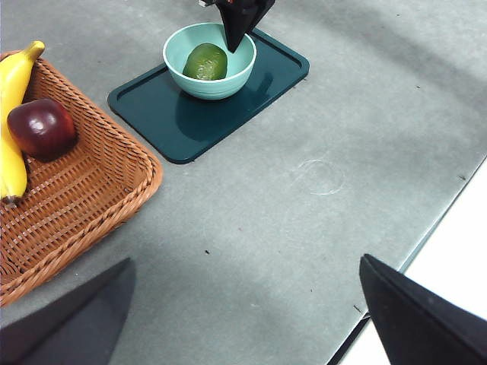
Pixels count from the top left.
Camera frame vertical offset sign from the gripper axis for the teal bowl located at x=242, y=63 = up
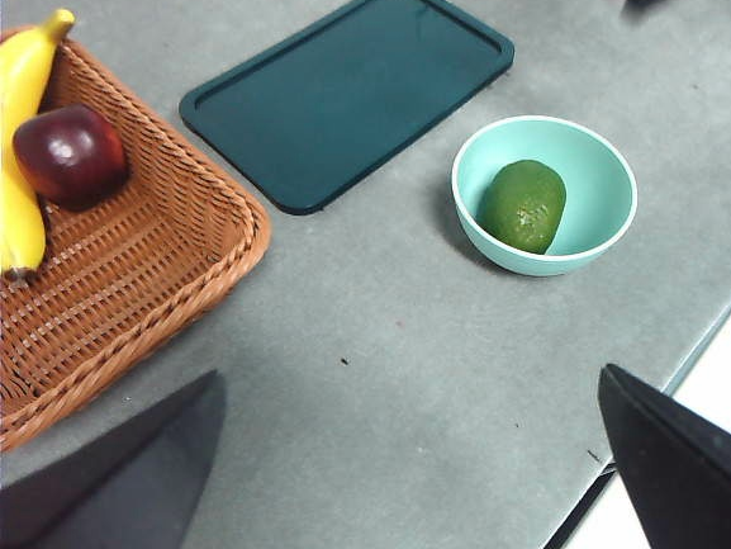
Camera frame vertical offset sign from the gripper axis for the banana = up
